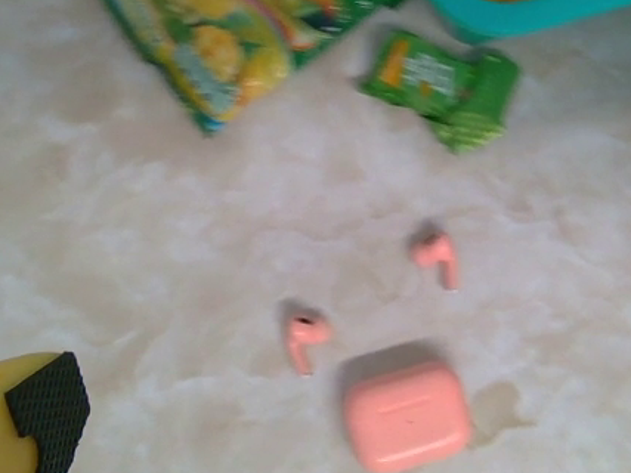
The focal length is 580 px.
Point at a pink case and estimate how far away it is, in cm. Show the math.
Position in the image: (407, 417)
Opposite edges: (350, 436), (464, 400)
Size in the image = sqrt((464 - 350)**2 + (436 - 400)**2) = 120 px
True size ~ 5.8 cm
Distance = focal length * true size / size in the image = 580 * 5.8 / 120 = 28.0 cm
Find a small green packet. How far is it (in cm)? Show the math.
Position in the image: (415, 74)
Opposite edges: (379, 58), (461, 99)
Size in the image = sqrt((461 - 379)**2 + (99 - 58)**2) = 92 px
True size ~ 5.0 cm
Distance = focal length * true size / size in the image = 580 * 5.0 / 92 = 31.5 cm
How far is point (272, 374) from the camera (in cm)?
29.8
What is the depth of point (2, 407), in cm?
7.4
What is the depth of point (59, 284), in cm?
30.4
